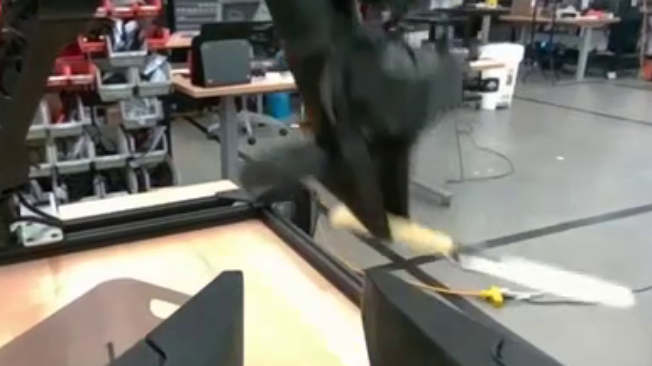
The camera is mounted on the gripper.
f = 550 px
(1) When you look at this photo, can you tell me which of the two, point (266, 360) or point (588, 70), is positioned farther away from the camera that took it?
Solution: point (588, 70)
